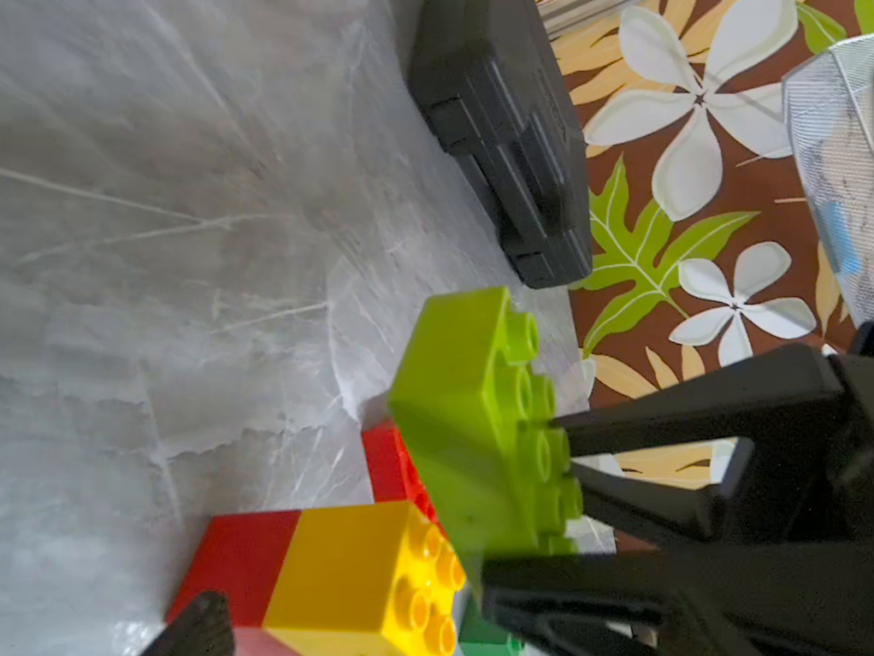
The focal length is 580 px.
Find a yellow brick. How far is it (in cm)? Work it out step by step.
Location: (372, 574)
Edge pixels: (280, 573), (452, 599)
Apparent size = sqrt((452 - 280)^2 + (599 - 573)^2) = 174 px
Real size: about 4.7 cm
Distance = focal length * real size / apparent size = 580 * 4.7 / 174 = 15.7 cm
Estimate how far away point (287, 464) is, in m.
0.22
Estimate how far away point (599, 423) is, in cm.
14.0
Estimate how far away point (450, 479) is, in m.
0.11
